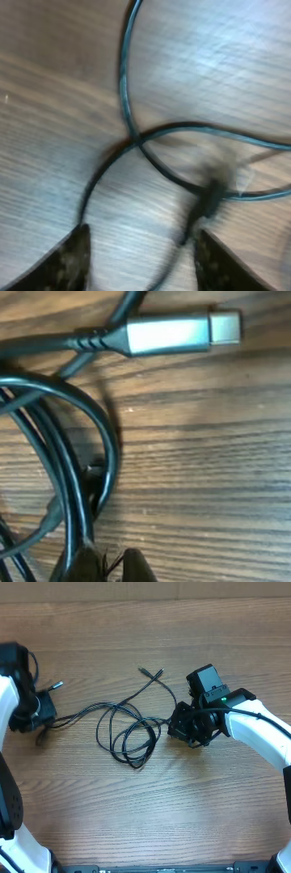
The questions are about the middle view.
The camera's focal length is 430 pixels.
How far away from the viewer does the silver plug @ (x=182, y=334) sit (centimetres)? The silver plug @ (x=182, y=334) sits about 10.8 cm away.
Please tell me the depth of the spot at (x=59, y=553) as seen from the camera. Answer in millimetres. 196 mm.
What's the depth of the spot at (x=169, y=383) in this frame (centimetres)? It's roughly 12.5 cm from the lens.
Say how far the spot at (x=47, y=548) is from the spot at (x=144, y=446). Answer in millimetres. approx 87 mm
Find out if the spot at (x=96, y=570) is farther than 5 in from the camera nope
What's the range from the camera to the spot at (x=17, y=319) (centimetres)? 14.0 cm.
